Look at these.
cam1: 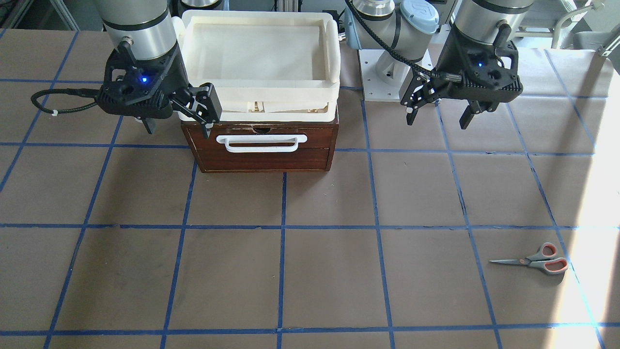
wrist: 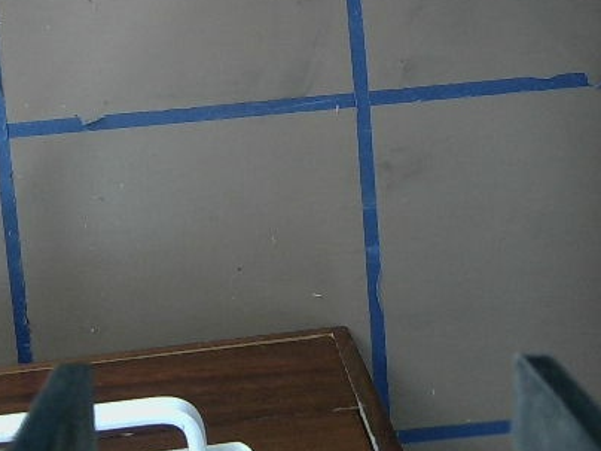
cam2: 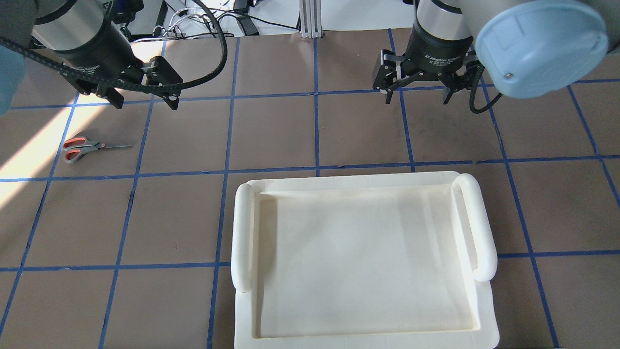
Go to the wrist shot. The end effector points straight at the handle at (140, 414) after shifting 6.2 centimeters to the left and 9.3 centimeters down.
